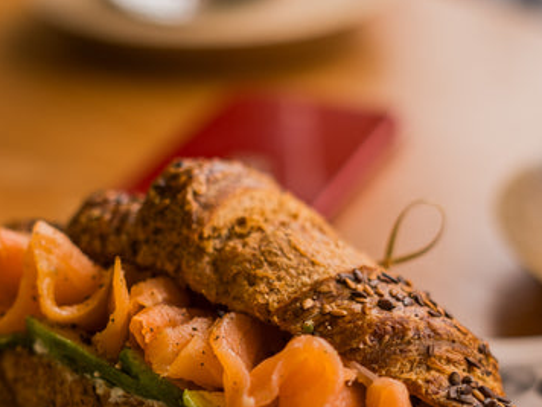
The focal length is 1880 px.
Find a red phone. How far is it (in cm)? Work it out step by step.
Location: (290, 144)
Endpoints: (159, 156), (387, 147)
Span in the image = √((387 - 159)² + (156 - 147)²) = 228 px
True span ≈ 8.1 cm
Depth = focal length × true span / span in the image = 1880 × 8.1 / 228 = 66.8 cm
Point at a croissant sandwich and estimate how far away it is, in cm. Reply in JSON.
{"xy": [200, 339], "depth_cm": 46.3}
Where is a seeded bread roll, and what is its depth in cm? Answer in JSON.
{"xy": [296, 278], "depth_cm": 47.3}
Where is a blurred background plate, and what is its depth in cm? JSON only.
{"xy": [221, 25], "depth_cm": 77.2}
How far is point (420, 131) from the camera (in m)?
0.71
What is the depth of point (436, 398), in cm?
44.7
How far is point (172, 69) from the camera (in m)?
0.78
